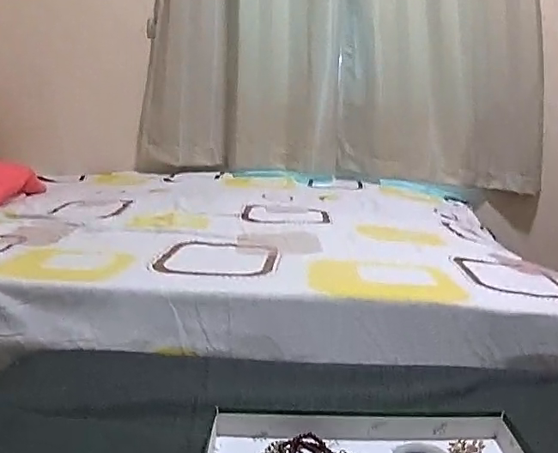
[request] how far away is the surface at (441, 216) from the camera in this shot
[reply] 1641 mm
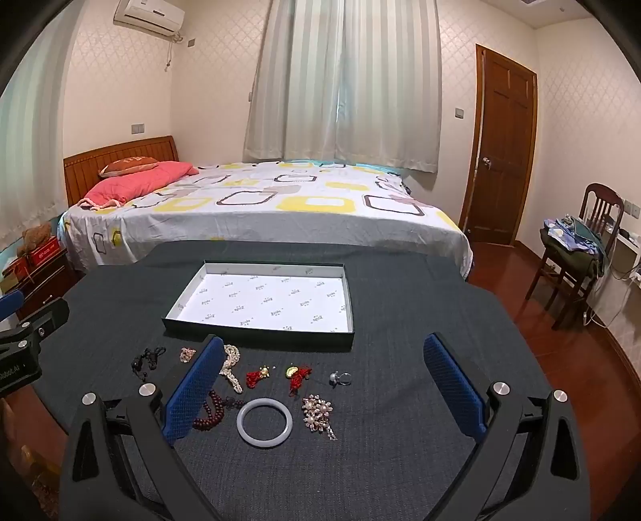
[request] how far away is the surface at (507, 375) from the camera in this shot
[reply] 304 mm
